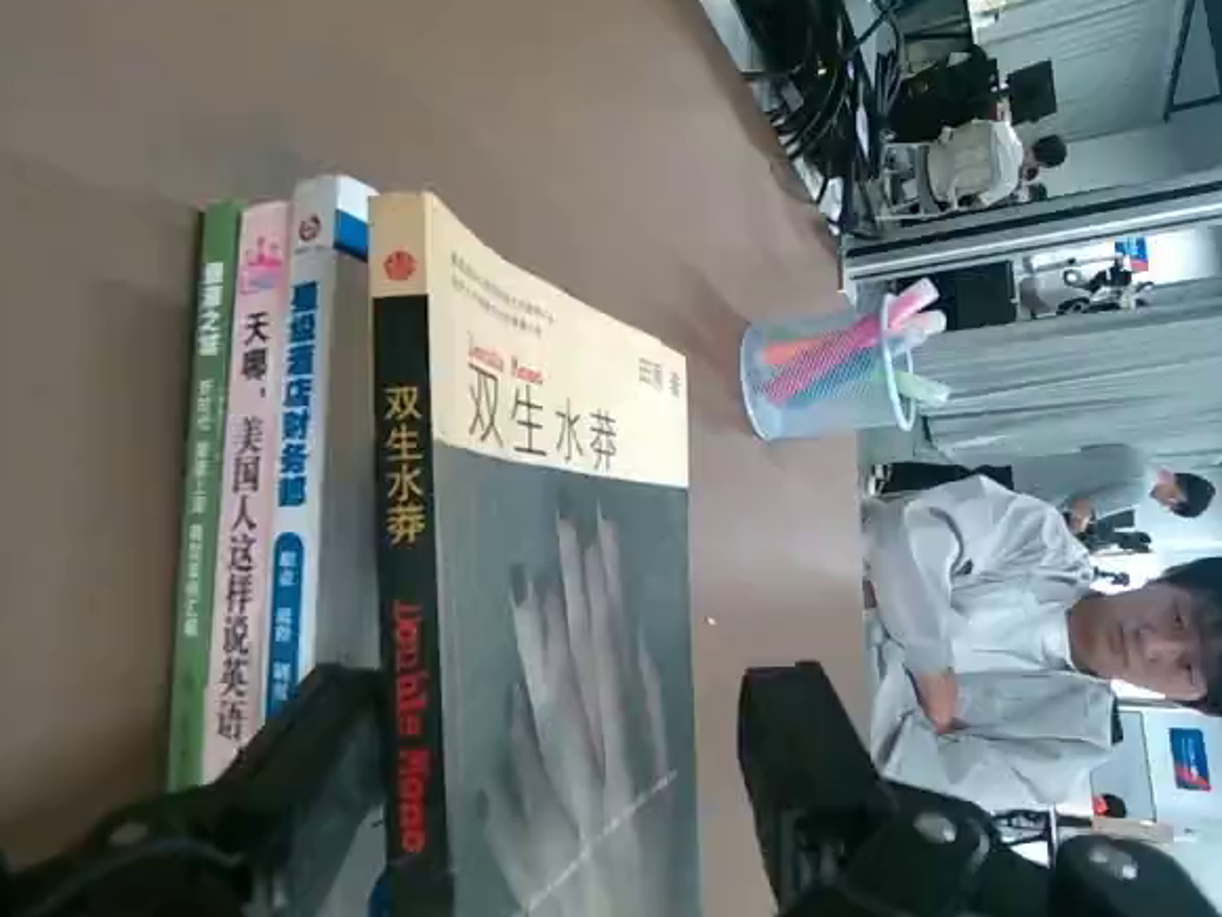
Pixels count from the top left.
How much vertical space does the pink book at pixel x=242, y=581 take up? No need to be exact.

3 cm

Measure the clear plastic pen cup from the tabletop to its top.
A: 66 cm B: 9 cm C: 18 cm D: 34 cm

B

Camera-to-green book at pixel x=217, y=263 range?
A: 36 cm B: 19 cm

B

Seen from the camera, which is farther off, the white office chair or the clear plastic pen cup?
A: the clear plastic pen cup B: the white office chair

B

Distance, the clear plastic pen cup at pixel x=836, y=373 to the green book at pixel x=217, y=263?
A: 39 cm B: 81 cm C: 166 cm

A

